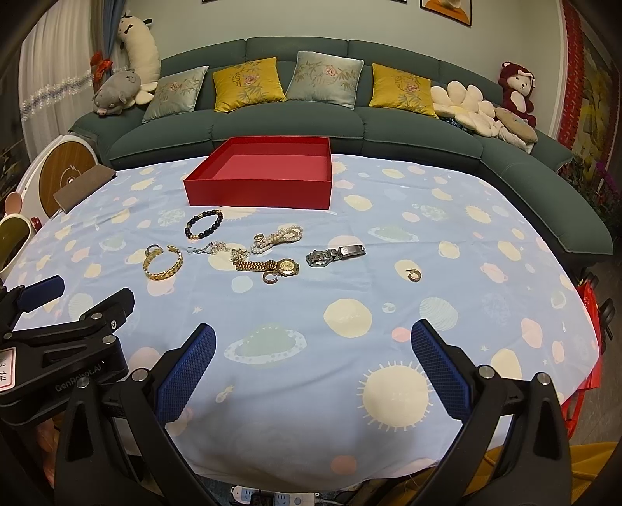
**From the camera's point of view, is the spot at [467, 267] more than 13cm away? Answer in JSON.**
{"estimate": true}

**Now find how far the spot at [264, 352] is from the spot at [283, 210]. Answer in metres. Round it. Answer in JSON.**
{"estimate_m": 0.22}

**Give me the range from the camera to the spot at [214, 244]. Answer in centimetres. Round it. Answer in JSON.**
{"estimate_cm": 30}

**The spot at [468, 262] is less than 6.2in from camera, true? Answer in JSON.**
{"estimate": false}

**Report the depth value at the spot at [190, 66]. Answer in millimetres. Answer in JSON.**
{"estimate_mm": 1169}

